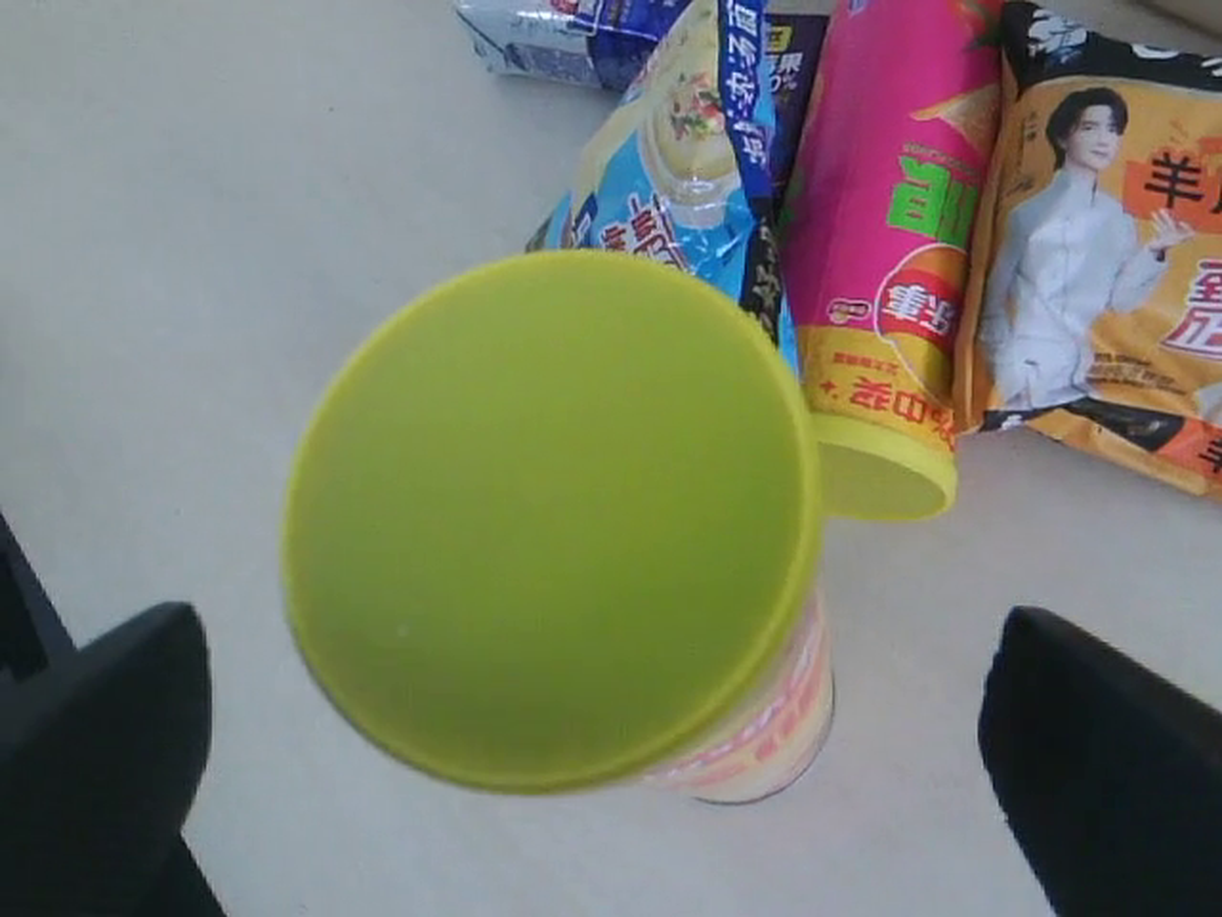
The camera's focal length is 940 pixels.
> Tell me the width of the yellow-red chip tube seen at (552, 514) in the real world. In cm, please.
Approximately 6.8 centimetres.
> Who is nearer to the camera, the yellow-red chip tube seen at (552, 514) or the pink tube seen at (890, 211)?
the yellow-red chip tube
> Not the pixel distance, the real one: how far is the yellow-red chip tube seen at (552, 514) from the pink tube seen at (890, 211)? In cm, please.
Approximately 21.3 centimetres.
